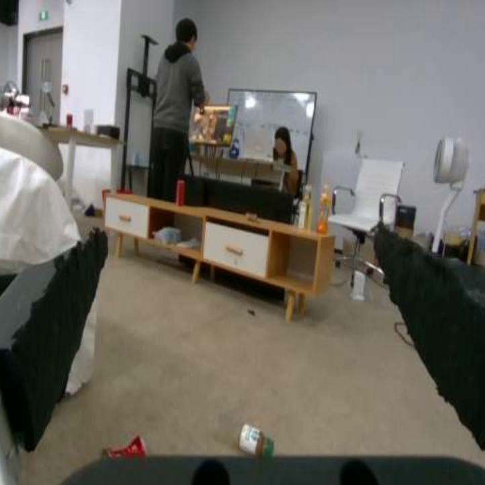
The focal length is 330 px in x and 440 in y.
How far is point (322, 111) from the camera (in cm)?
449.9
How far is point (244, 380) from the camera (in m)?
1.210
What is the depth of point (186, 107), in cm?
302.1
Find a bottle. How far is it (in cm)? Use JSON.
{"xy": [256, 443], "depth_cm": 85.4}
